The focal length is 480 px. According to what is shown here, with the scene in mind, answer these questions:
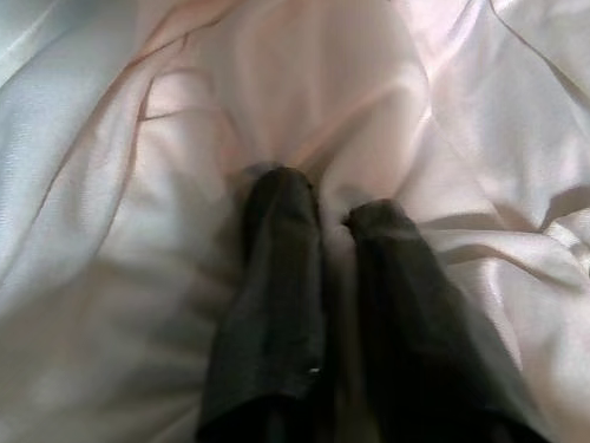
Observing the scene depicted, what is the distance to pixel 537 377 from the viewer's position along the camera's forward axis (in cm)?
8.1

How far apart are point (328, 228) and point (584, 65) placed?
0.107m

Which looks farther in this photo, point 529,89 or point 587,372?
point 529,89

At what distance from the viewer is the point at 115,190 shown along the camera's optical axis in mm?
88

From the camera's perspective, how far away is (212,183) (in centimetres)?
9.6

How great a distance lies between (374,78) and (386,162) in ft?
0.068

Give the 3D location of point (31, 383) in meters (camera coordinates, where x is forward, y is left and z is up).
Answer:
(0.071, 0.039, -0.024)

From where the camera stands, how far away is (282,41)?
0.364 feet

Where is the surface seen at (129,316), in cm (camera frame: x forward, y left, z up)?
(7.9, 2.7, -1.5)

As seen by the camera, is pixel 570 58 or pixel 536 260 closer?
pixel 536 260

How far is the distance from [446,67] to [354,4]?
3.5 cm

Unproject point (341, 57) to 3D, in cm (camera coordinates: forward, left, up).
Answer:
(11.2, -1.1, 3.9)

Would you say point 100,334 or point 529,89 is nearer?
point 100,334

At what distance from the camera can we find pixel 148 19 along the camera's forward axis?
102 millimetres

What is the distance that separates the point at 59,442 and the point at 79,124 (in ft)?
0.175

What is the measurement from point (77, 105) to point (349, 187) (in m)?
0.055

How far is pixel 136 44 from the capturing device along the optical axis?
0.099m

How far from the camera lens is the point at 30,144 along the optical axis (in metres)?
0.084

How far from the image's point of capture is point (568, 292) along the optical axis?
9.4cm

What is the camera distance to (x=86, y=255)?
83mm

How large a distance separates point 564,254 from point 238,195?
0.069 meters
